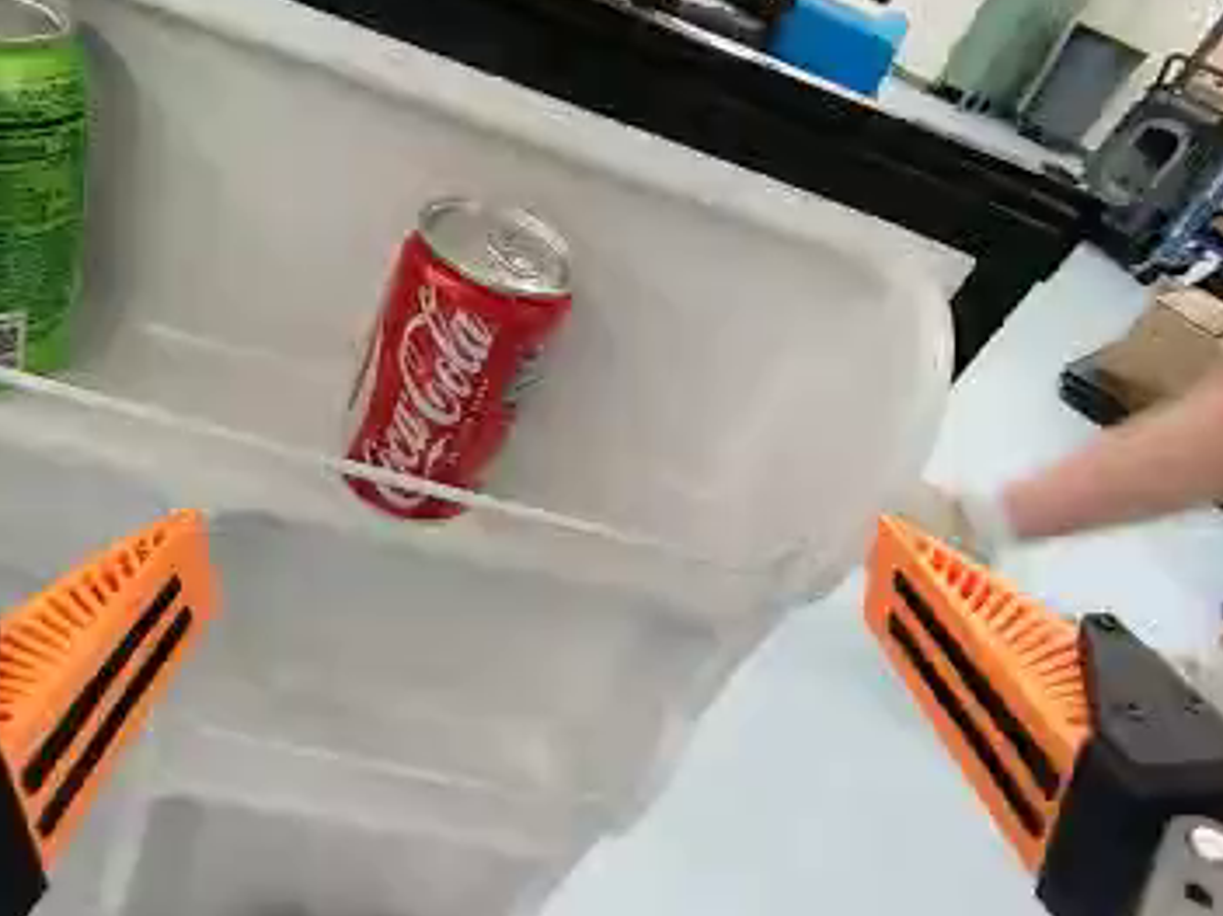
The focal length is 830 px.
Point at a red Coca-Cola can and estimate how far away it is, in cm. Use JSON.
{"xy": [472, 311], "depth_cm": 24.3}
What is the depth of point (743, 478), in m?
0.338
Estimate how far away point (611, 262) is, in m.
0.300
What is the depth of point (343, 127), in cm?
27.3
